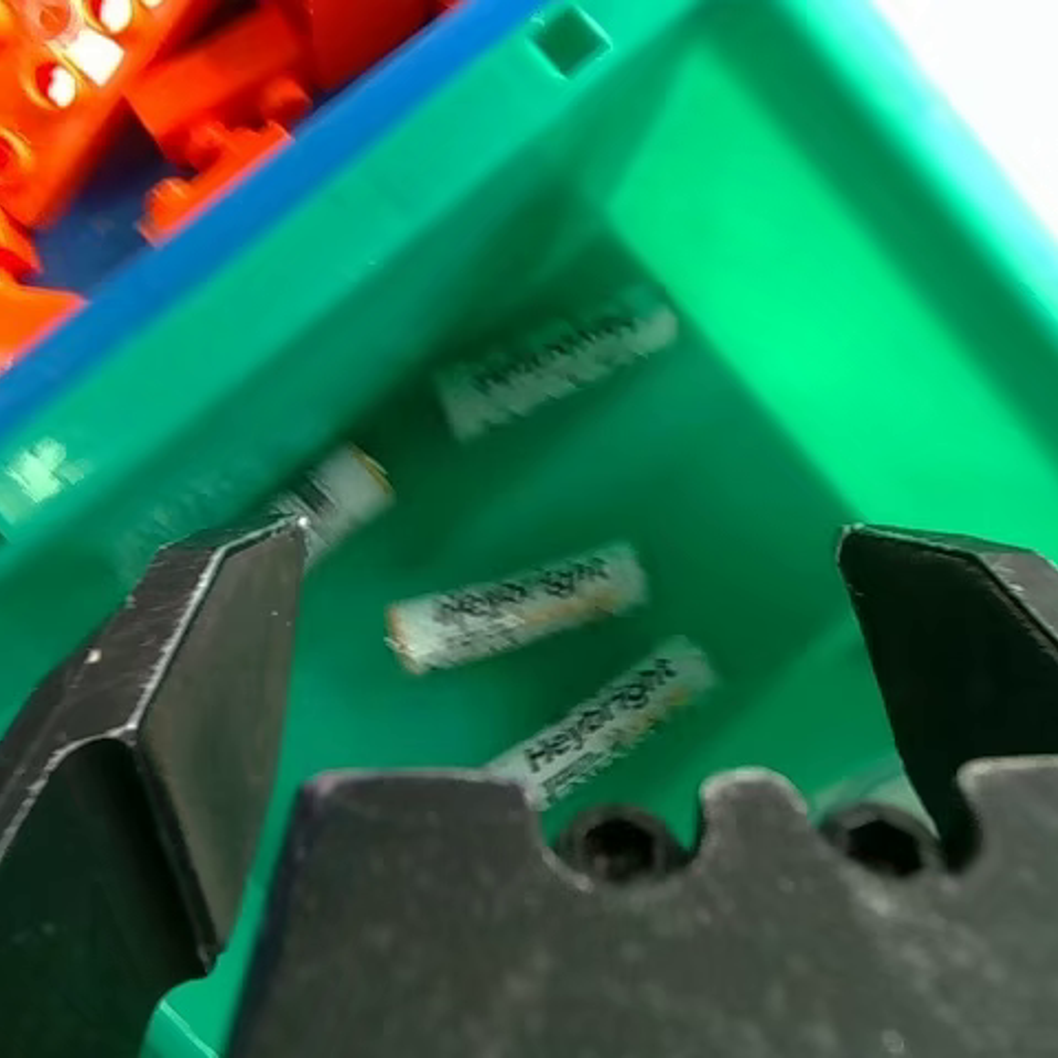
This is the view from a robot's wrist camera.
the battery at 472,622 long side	51mm
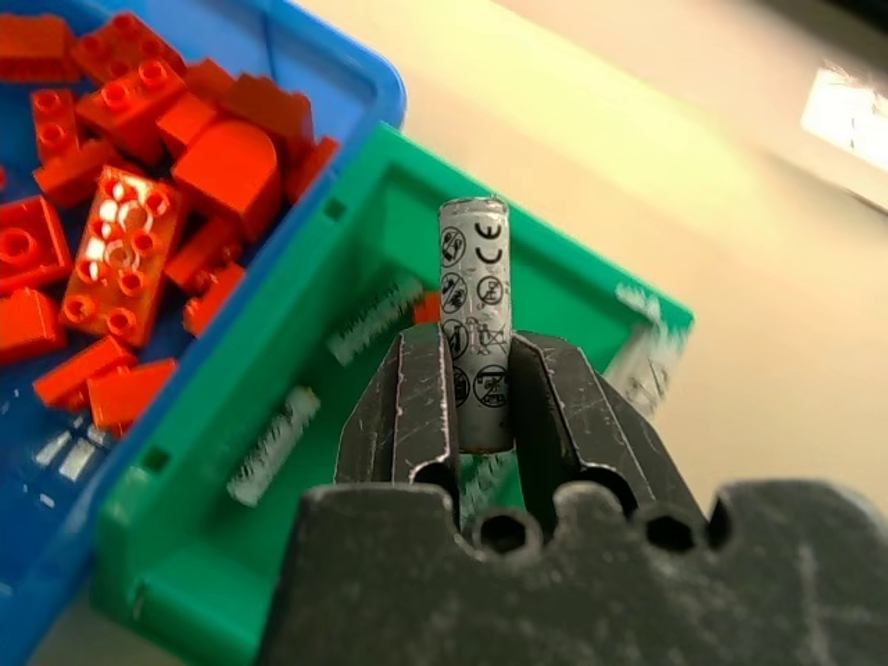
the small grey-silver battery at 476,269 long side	48mm
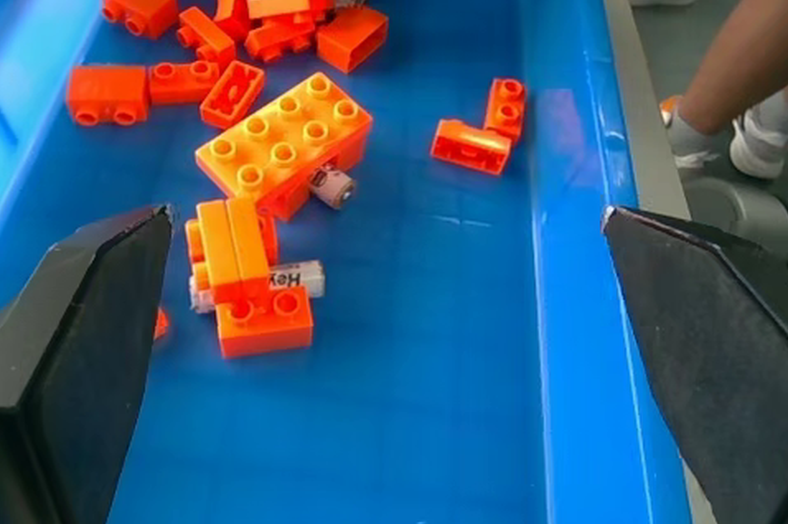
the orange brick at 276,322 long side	29mm
